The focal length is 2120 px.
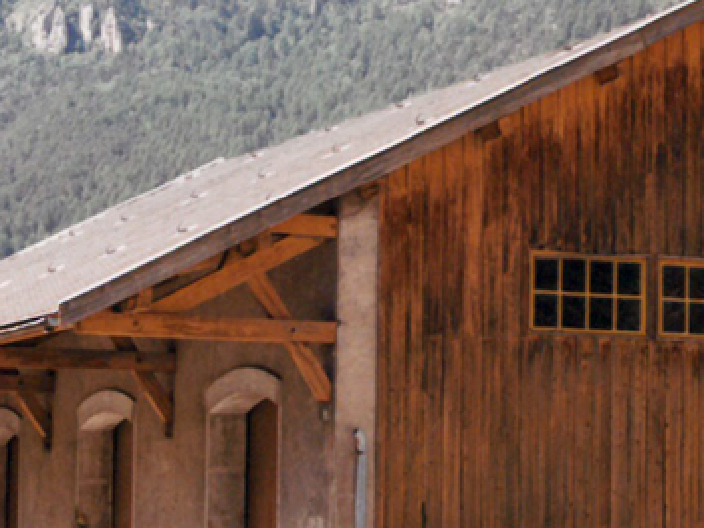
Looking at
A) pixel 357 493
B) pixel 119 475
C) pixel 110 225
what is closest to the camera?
pixel 357 493

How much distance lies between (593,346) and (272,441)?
10.8ft

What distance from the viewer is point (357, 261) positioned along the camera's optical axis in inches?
776

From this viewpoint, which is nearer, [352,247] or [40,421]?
[352,247]

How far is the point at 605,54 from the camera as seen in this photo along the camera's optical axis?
67.2ft

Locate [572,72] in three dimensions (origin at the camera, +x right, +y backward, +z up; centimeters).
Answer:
(212, -2037, 184)

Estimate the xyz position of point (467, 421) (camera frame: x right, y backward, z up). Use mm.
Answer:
(1087, -20025, -1490)

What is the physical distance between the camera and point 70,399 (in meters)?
24.8

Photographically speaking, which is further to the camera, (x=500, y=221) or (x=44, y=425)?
(x=44, y=425)

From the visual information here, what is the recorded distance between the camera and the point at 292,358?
1978 cm

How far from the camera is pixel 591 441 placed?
2053cm

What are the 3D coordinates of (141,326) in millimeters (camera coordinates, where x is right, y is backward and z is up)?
(-1824, -18542, -543)

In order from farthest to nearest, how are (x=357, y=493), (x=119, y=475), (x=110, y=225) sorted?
1. (x=110, y=225)
2. (x=119, y=475)
3. (x=357, y=493)

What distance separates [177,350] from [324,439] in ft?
10.0

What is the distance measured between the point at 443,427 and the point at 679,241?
3.21 metres

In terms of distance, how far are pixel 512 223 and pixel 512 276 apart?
20.4 inches

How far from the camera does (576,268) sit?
2073 cm

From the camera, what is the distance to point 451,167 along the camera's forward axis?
66.3ft

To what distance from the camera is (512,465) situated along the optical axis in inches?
796

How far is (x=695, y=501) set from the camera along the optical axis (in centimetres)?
2089

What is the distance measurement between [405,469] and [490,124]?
340cm

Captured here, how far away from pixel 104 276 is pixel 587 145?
4.95 metres
